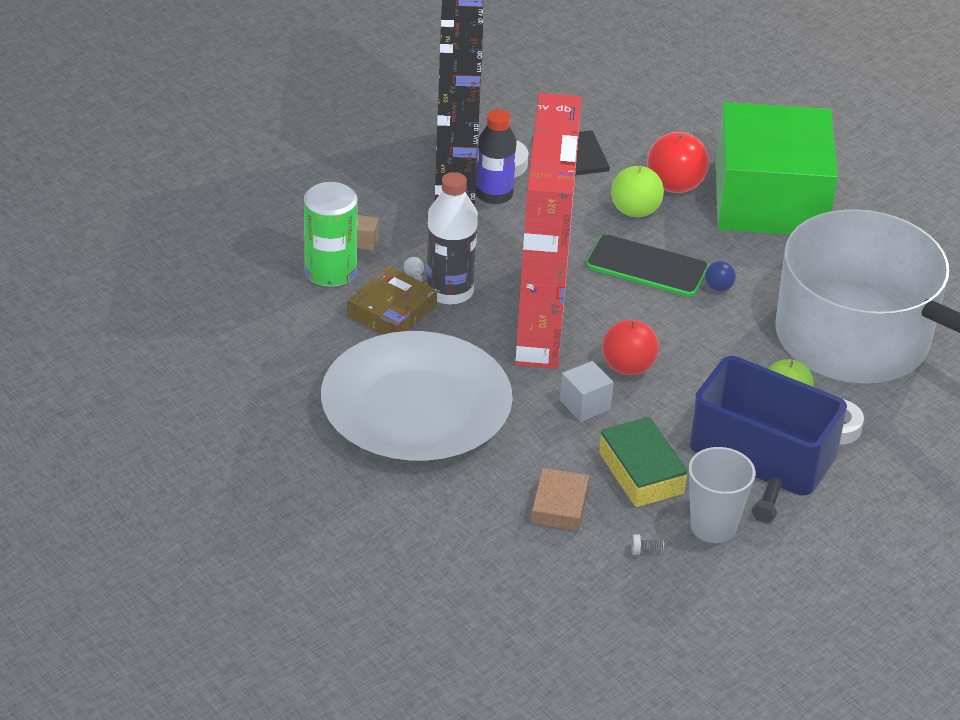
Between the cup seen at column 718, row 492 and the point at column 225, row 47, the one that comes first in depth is the cup seen at column 718, row 492.
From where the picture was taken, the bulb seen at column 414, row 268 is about 2.96 m away.
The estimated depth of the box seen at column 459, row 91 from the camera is 2.92 m.
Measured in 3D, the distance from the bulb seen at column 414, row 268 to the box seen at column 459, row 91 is 0.23 m.
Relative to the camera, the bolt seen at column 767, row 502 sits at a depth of 2.66 m.
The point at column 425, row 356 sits 2.85 m from the camera.
